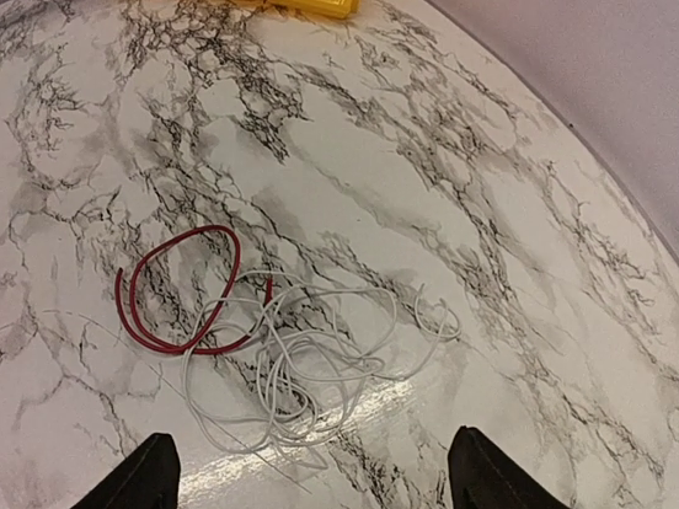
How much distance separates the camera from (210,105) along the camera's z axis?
0.357m

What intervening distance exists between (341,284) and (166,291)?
0.117m

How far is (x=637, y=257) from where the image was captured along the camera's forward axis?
0.340 meters

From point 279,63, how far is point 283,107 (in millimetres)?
71

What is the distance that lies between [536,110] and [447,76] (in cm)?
11.0

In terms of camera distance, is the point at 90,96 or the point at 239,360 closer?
the point at 239,360

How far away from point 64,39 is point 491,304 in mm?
546

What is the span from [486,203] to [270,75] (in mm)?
238

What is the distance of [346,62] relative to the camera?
415mm

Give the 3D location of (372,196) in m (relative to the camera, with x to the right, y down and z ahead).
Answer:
(0.025, -0.045, 0.328)

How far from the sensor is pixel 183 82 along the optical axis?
0.370m

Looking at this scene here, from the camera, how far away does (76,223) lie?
0.914 ft

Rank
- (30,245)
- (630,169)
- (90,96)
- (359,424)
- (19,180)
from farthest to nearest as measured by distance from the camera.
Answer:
(630,169)
(90,96)
(19,180)
(30,245)
(359,424)

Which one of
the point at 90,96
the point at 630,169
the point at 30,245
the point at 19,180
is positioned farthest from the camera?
the point at 630,169

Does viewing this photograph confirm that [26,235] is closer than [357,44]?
Yes

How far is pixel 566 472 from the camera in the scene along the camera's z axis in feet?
0.776

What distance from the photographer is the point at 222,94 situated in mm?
367

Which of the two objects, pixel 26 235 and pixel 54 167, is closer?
pixel 26 235

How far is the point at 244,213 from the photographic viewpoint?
0.303 m

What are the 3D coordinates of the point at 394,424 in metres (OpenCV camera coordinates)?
(0.034, 0.103, 0.243)

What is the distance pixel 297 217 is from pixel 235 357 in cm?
11.2

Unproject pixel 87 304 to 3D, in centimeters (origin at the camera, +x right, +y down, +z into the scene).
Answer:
(-16.9, 3.5, 25.0)

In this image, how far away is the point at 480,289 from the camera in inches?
11.76
